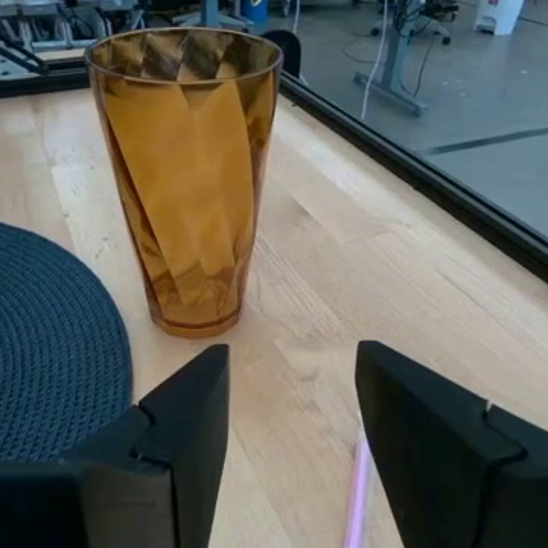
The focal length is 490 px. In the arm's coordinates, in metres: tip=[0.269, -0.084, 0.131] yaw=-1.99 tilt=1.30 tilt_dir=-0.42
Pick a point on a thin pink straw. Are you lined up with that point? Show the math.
Thin pink straw: at (355, 497)
Where the gripper would land if lowered straight down: below the picture
Offset right in the picture ~ 0.041 m
Offset up in the picture ~ 0.043 m
Picture right, in the arm's axes = (cos(yaw), sin(yaw)) = (cos(-1.99), sin(-1.99)) = (-0.407, -0.913)
Picture up, in the arm's axes = (-sin(yaw), cos(yaw)) = (0.913, -0.407)
Move = offset right * picture right + offset up * picture up = 0.041 * (-0.407, -0.913) + 0.043 * (0.913, -0.407) = (0.023, -0.055) m
Goal = tip + move = (0.269, -0.084) + (0.023, -0.055) = (0.292, -0.139) m
Length of the move = sqrt(0.023**2 + (-0.055)**2) = 0.060 m
Lined up (within 0.02 m)? 0.060 >= 0.02, so no
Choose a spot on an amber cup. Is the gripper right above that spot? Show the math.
Amber cup: at (187, 168)
Where the gripper would land if lowered straight down: below the picture
Offset right in the picture ~ -0.035 m
Offset up in the picture ~ 0.129 m
Picture right, in the arm's axes = (cos(yaw), sin(yaw)) = (cos(-1.99), sin(-1.99)) = (-0.407, -0.913)
Picture up, in the arm's axes = (-sin(yaw), cos(yaw)) = (0.913, -0.407)
Move = offset right * picture right + offset up * picture up = -0.035 * (-0.407, -0.913) + 0.129 * (0.913, -0.407) = (0.132, -0.021) m
Goal = tip + move = (0.269, -0.084) + (0.132, -0.021) = (0.401, -0.105) m
Length of the move = sqrt(0.132**2 + (-0.021)**2) = 0.134 m
Lined up (within 0.02 m)? 0.134 >= 0.02, so no
